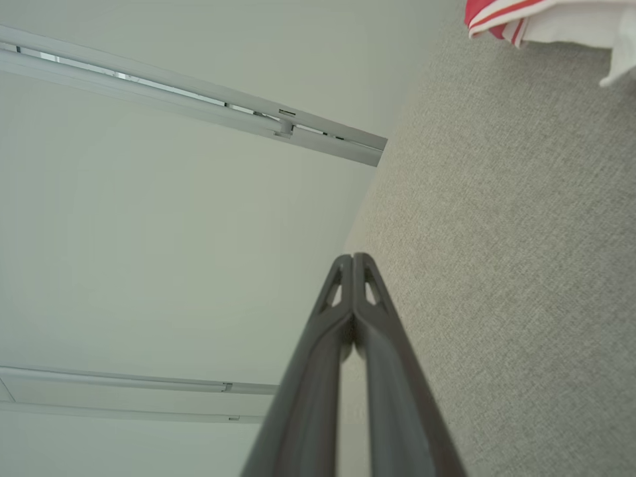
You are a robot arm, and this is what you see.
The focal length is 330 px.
need distance the spot at pixel x=498, y=310 to the spot at pixel x=185, y=270
I need it in cm. A rough figure will do. Return JSON. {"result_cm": 86}
I'd like the distance from the camera to the spot at pixel x=630, y=341. I need it in cm. A rough figure will do. Return JSON. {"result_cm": 12}
What's the camera depth reading for the spot at pixel x=552, y=80? I need it in cm. A rough figure will do. Return JSON. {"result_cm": 18}
If I'm looking through this camera, how far away is the spot at pixel x=498, y=310? I need it in cm. A rough figure will do. Return JSON. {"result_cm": 18}
Assess if the spot at pixel x=191, y=334 is at a larger distance from the camera than the spot at pixel x=489, y=273. Return JSON. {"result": true}
Find the distance between the spot at pixel x=185, y=270 and the camera. I need it in cm. A rough figure will do. Return JSON. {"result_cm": 90}
